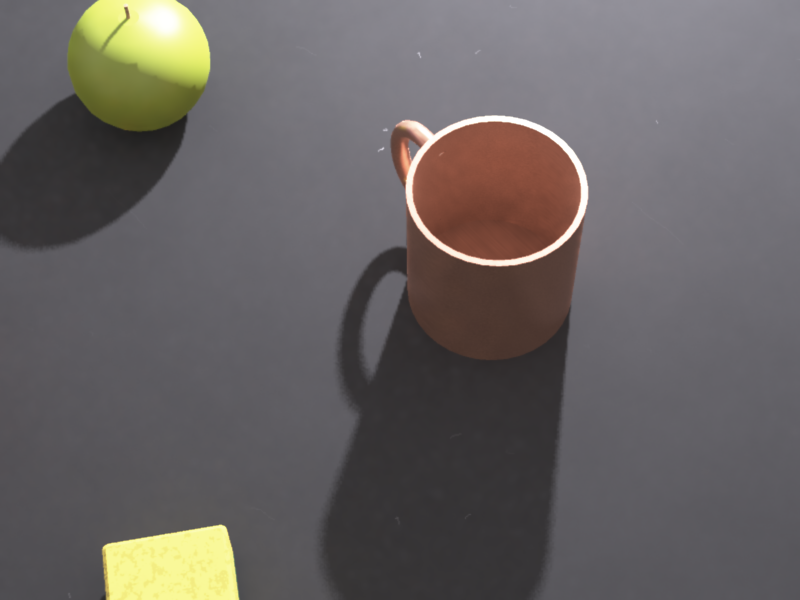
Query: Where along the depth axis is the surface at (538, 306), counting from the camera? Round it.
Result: 0.80 m.
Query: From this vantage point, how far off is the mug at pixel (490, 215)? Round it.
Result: 0.88 m.
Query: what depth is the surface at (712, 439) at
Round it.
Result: 0.81 m.
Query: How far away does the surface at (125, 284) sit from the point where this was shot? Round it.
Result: 0.87 m.
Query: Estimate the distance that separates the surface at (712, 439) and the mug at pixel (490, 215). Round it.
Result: 0.18 m.
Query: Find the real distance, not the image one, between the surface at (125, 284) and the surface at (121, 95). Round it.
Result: 0.11 m.
